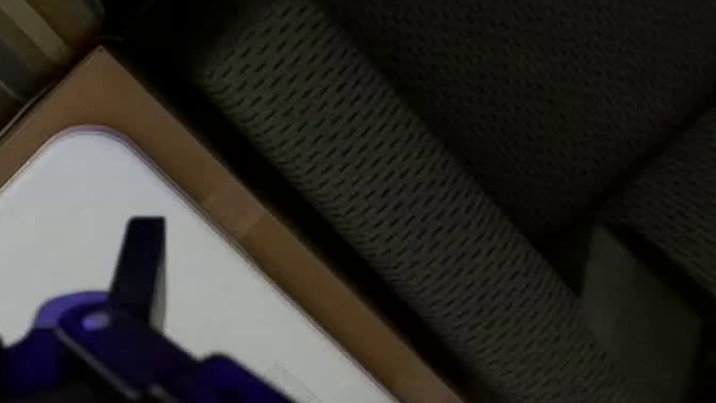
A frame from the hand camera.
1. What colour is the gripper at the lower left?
The gripper is dark blue to purple.
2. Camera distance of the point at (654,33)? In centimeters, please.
95.8 centimetres
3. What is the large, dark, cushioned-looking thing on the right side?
Probably a sofa or upholstered seat
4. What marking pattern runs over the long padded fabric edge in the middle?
Rows of small dark dashes
